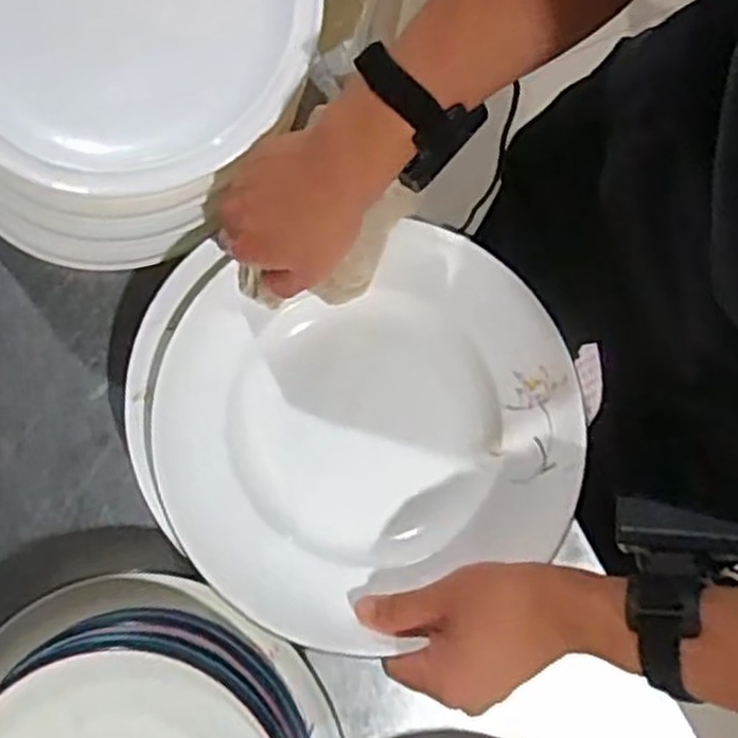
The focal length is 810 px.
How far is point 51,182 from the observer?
1.791 ft

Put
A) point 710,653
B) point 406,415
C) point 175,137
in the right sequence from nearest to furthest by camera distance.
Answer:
point 710,653 → point 175,137 → point 406,415

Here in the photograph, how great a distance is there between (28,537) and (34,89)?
355 millimetres

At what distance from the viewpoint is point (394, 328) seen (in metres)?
0.62

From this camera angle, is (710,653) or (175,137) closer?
(710,653)

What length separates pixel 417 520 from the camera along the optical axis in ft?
1.98

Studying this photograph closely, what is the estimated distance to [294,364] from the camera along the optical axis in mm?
624

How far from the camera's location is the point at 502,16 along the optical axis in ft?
1.42

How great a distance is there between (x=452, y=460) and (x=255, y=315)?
18.1cm

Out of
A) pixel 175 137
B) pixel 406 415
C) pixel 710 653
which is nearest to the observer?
pixel 710 653

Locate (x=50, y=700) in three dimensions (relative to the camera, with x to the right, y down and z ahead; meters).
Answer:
(-0.208, 0.207, 0.542)

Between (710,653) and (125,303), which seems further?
(125,303)

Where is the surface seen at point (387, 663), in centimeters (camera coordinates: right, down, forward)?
(0.7, 18.2, 56.1)

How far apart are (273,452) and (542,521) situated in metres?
0.19

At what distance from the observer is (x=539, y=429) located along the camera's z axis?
0.60 m

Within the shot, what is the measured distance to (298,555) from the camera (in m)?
0.59

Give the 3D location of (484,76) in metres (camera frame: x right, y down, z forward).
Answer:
(0.065, -0.170, 0.453)

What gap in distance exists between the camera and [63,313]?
67.6 centimetres

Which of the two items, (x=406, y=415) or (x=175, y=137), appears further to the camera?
(x=406, y=415)

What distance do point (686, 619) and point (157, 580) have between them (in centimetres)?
34.7

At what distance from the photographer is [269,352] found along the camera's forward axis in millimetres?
622

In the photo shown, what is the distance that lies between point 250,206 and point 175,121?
0.10m

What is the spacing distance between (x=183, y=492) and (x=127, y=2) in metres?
0.37
